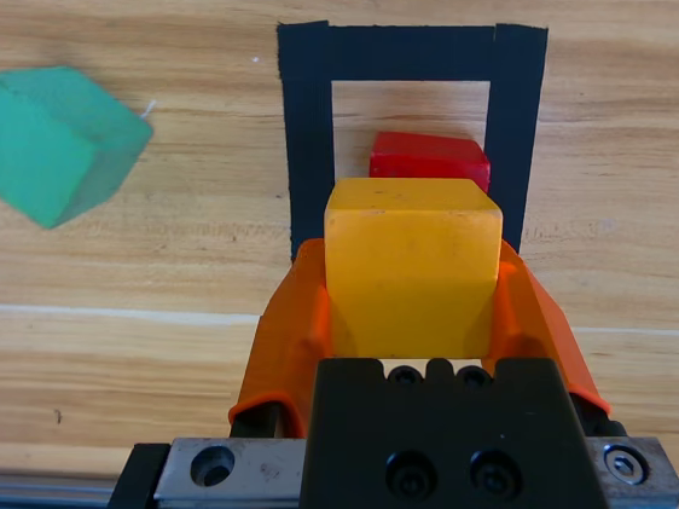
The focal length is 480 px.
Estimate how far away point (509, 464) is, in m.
0.07
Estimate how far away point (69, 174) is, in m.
0.16
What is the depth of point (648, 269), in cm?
21.1
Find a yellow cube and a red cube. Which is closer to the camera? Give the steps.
Yellow cube: at (412, 261), depth ≈ 11.3 cm
Red cube: at (428, 158), depth ≈ 15.7 cm
Comparison: 11.3 < 15.7
Closer: yellow cube
